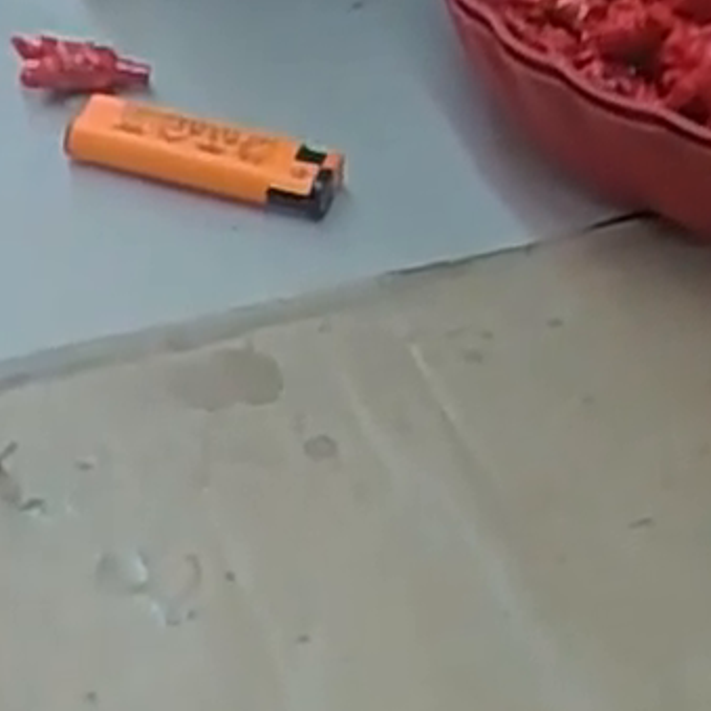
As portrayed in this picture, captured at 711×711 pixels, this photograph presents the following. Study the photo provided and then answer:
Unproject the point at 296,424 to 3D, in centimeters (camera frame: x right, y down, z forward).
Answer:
(-1.4, 1.7, 38.4)

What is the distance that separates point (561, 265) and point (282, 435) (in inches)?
4.13

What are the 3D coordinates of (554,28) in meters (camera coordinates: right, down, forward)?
(0.067, -0.109, 0.513)

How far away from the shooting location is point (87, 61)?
1.607 ft

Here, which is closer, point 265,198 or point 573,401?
point 573,401

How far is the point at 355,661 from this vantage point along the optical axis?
13.33 inches

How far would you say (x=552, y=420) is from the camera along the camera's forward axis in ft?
1.295

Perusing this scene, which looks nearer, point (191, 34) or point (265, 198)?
point (265, 198)

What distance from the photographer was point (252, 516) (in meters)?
0.365

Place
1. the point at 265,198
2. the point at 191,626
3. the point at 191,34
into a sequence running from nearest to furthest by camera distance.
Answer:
1. the point at 191,626
2. the point at 265,198
3. the point at 191,34

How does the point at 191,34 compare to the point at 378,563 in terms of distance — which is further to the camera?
the point at 191,34

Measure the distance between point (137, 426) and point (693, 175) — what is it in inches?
6.32

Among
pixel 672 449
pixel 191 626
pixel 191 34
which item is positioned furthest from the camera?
pixel 191 34

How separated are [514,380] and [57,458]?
0.120m

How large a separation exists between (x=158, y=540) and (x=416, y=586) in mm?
61

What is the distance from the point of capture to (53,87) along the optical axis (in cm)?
49.4

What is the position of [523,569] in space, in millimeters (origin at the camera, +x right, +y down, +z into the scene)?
(39, 50, 356)

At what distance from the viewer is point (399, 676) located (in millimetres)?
334

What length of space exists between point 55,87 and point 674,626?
0.265 meters

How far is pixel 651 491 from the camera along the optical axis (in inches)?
14.75

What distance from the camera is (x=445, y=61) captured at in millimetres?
522

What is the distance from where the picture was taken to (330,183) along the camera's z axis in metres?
0.456
